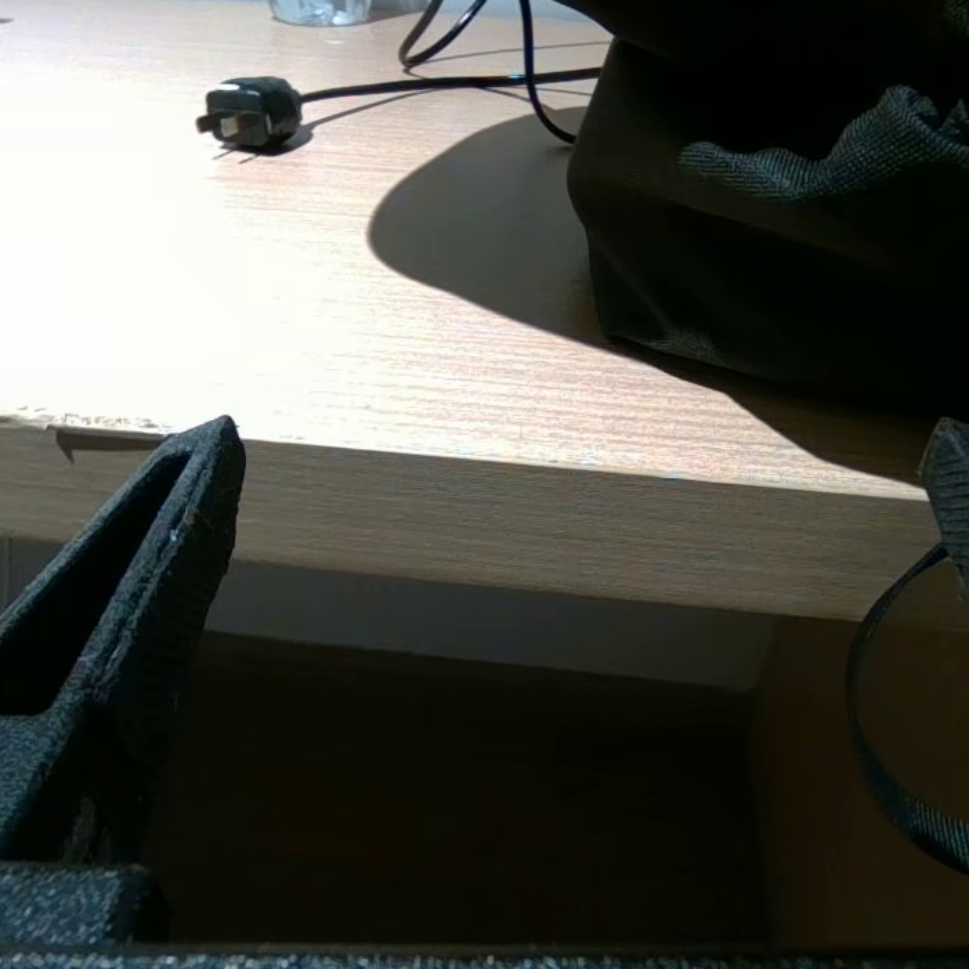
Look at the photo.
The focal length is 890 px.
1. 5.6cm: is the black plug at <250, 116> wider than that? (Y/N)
N
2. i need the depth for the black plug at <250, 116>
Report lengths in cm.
37.3
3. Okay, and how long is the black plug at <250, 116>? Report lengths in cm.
3.9
